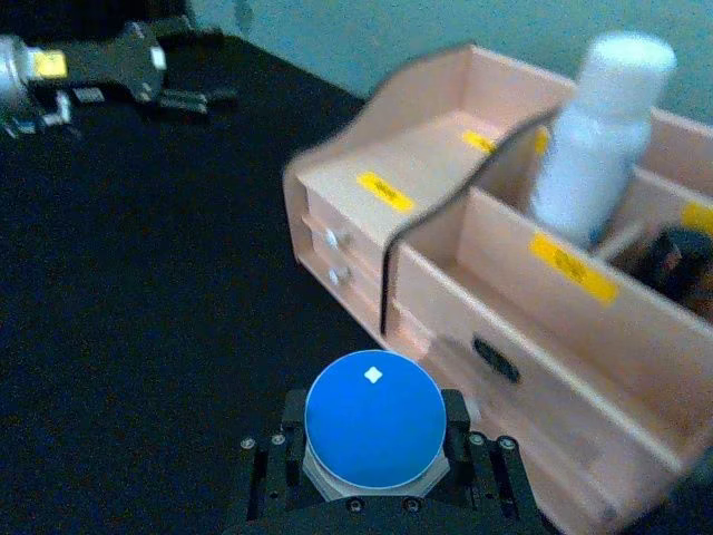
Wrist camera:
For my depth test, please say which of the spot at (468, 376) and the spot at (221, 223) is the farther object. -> The spot at (221, 223).
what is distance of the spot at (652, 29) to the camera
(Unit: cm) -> ~31.9 cm.
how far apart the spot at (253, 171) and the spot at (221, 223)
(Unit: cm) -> ~9.0 cm.
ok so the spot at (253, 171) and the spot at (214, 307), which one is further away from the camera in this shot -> The spot at (253, 171).
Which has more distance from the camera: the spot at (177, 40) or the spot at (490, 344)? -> The spot at (177, 40).
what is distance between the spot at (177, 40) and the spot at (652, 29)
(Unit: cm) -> ~37.4 cm.
